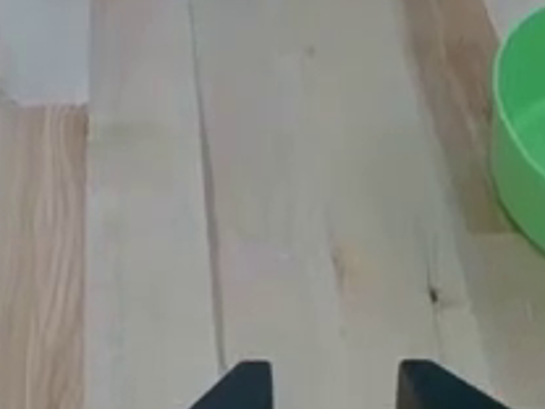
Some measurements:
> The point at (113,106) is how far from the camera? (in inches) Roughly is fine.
14 in
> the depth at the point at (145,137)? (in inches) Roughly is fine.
13 in
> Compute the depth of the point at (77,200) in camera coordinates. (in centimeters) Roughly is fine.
32 cm
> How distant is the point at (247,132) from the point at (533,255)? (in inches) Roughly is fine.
5 in
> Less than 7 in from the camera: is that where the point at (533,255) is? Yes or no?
No
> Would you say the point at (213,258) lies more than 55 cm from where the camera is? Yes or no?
No
